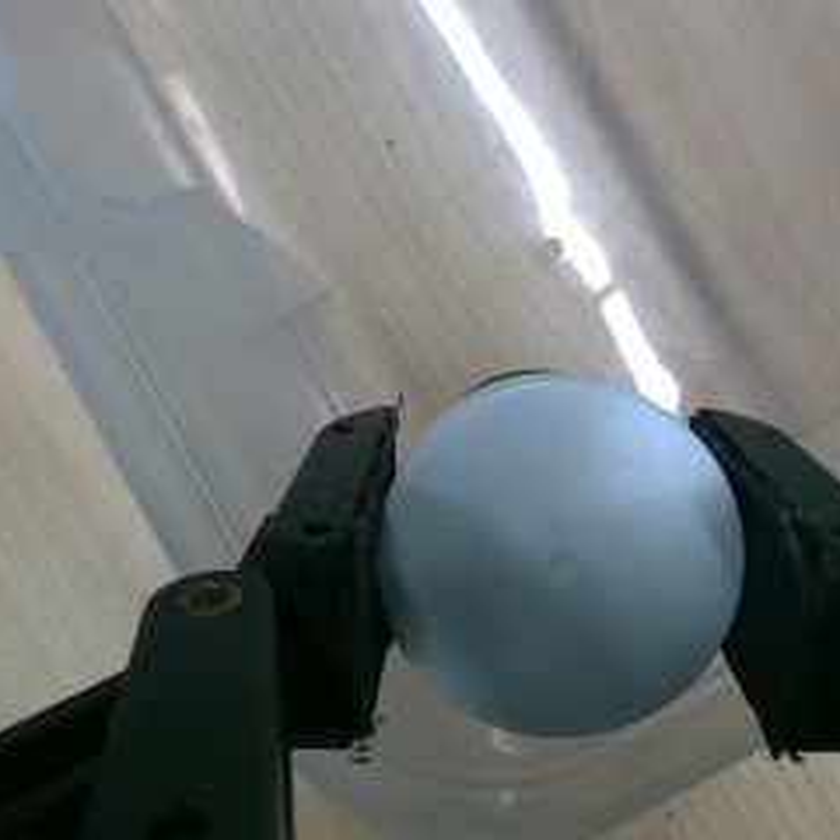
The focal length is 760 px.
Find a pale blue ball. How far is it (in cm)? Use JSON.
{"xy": [561, 554], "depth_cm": 7.8}
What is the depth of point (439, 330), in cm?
19.4
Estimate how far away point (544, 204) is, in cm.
19.2
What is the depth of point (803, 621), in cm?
7.1
